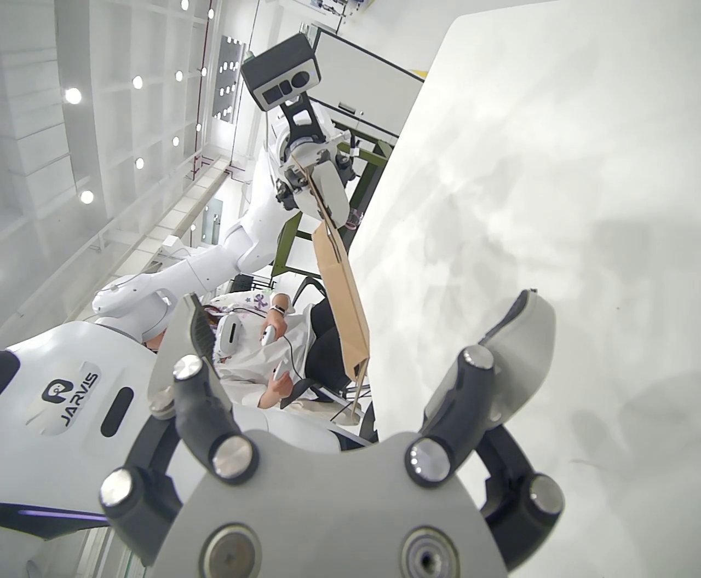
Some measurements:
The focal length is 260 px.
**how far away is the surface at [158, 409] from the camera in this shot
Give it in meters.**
about 0.074 meters

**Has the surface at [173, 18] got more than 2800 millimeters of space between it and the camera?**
yes

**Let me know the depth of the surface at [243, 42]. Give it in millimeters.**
about 5125 millimeters

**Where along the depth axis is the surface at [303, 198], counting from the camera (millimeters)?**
about 269 millimeters

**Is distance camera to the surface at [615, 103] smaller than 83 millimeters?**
no

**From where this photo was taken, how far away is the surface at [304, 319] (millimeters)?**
about 1061 millimeters

